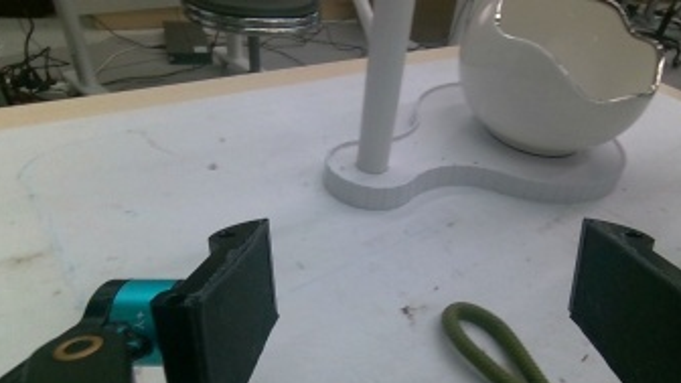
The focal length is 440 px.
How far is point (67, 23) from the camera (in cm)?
137.4
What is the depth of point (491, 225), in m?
0.27
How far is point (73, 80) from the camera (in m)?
1.52
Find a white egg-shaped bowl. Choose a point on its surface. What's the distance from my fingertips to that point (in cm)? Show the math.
Where the fingertips would meet: pixel (422, 272), depth ≈ 11.4 cm
White egg-shaped bowl: pixel (560, 67), depth ≈ 25.6 cm
Ahead = object depth − fingertip depth = 25.6 − 11.4 = 14.2 cm
Right of the fingertips ≈ 9.3 cm
Down from the fingertips ≈ -11.0 cm
Distance = √(ahead² + right² + down²) = √(14.2² + 9.3² + (-11.0)²) = 20.2 cm
